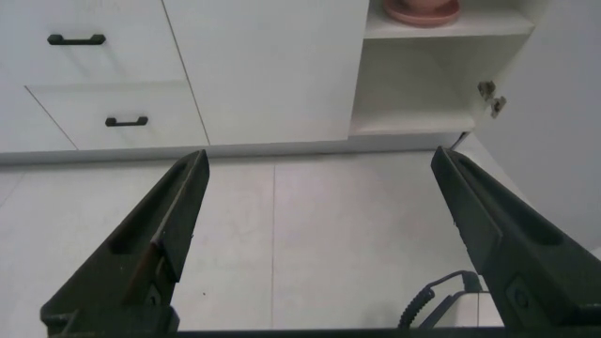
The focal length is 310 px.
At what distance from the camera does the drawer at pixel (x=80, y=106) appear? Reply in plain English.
I'd say 733 millimeters.
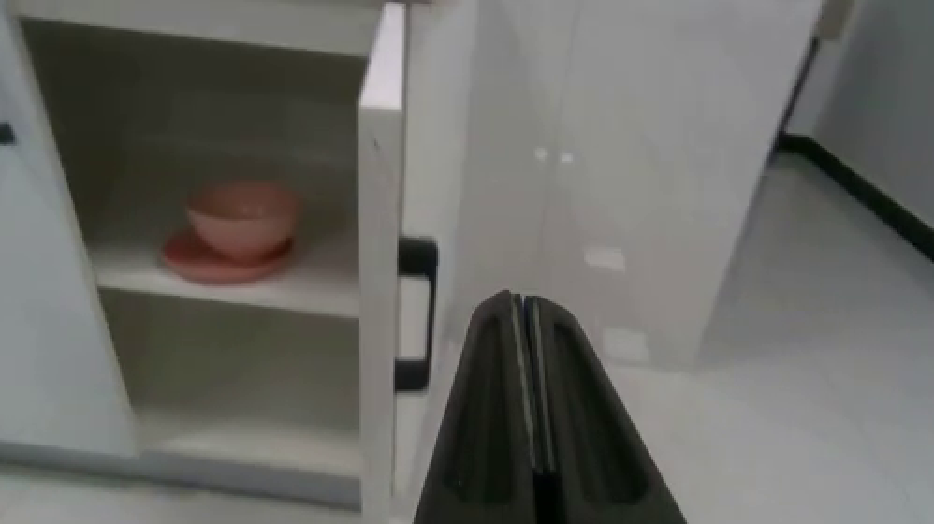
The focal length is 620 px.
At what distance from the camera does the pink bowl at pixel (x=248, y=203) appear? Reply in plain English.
I'd say 867 millimeters.
